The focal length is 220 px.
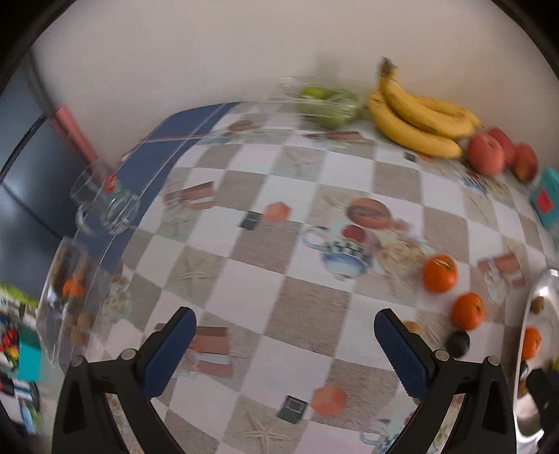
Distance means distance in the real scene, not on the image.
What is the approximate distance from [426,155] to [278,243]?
0.263 m

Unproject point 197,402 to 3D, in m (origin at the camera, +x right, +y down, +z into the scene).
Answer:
(-0.083, 0.153, 0.155)

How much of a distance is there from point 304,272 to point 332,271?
0.027 metres

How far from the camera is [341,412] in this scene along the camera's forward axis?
13.5 centimetres

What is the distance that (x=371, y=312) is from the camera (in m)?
0.175

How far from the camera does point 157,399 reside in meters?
0.157

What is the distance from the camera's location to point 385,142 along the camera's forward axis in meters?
0.278

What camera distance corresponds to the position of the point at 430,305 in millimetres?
165

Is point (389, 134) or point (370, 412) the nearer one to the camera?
point (370, 412)

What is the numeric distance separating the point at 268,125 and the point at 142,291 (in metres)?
0.333

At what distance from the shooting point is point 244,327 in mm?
187

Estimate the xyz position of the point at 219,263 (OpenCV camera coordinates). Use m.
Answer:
(-0.069, 0.019, 0.224)

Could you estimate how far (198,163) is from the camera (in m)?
0.310

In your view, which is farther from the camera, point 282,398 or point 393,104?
point 393,104

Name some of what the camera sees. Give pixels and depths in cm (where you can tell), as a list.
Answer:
- oranges (440, 273): 15.1 cm
- glass mug (104, 198)
- bananas (415, 115): 22.4 cm
- tray (538, 297)
- glass bowl (65, 297)

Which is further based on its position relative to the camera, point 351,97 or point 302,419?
point 351,97

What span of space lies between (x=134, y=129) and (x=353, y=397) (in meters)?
0.991

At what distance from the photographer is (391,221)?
0.213m
